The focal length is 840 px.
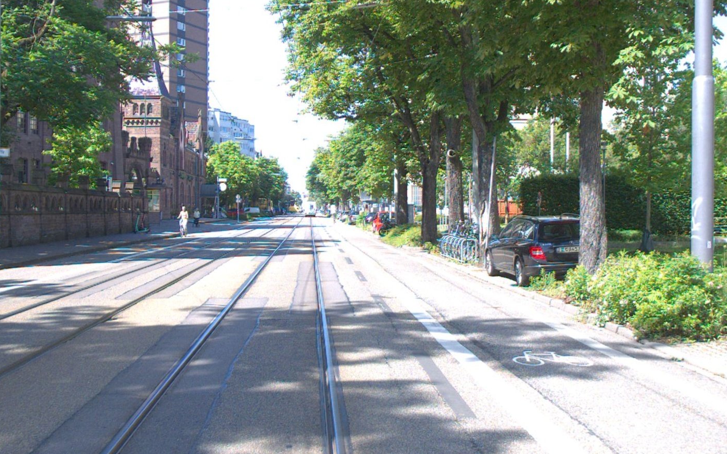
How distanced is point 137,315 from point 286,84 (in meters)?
34.3

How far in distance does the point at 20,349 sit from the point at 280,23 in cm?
2377

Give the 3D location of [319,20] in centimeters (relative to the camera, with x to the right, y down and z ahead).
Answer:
(-157, -699, 2953)

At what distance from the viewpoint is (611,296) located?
1213 centimetres

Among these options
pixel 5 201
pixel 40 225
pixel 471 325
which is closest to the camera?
pixel 471 325

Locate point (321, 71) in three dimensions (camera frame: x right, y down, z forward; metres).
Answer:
(-2.01, -7.12, 40.11)

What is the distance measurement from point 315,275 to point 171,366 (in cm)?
1109

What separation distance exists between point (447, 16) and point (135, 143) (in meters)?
59.5

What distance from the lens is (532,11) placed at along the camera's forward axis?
14964mm

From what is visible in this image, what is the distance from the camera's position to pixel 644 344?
10255mm

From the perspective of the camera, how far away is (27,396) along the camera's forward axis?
6.66 m

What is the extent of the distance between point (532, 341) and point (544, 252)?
25.2 ft

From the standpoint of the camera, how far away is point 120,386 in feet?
23.3

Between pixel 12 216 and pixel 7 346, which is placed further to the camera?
pixel 12 216

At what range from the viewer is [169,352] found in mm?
8740

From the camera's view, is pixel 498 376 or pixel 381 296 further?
pixel 381 296

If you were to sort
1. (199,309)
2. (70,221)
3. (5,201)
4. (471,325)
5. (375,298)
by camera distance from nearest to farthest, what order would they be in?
(471,325)
(199,309)
(375,298)
(5,201)
(70,221)

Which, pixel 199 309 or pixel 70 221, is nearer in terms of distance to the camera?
pixel 199 309

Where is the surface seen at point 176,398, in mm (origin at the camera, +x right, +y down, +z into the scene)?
(-1503, 1314, 6696)

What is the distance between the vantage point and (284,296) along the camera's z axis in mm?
14335

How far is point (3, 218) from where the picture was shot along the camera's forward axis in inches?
1142

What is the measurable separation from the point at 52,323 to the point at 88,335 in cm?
133

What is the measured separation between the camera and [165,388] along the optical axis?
6.95m
